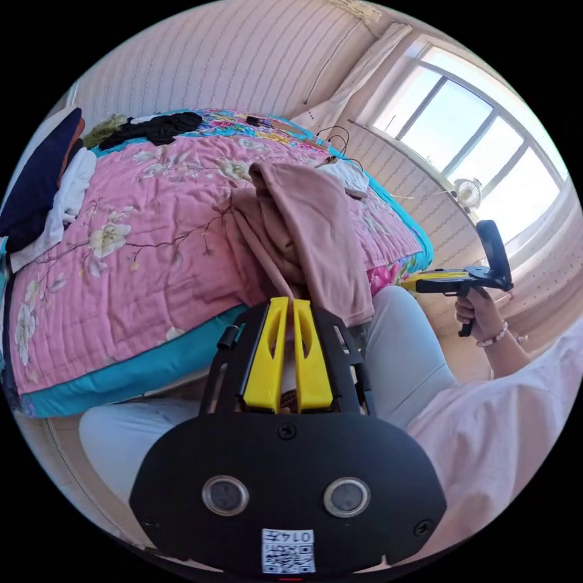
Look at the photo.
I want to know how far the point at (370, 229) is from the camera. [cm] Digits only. 55.3
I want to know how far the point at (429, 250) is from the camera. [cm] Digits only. 79.5
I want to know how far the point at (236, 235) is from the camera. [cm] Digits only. 30.4
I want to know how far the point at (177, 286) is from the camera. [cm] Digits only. 23.0
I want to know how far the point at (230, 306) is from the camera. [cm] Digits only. 26.0
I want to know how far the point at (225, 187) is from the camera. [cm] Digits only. 36.8
